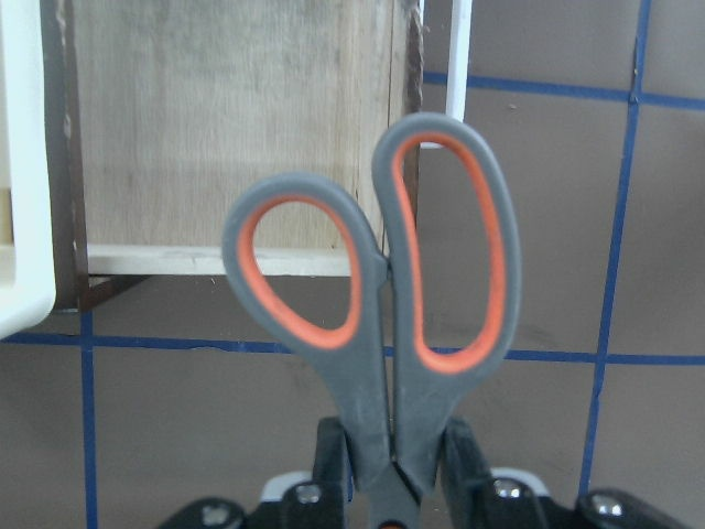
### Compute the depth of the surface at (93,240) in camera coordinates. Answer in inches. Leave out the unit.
12.2

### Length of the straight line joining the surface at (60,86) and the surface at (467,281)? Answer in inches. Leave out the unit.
13.9

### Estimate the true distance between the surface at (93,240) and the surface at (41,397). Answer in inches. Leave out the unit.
9.0

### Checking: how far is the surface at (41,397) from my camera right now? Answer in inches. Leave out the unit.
17.9

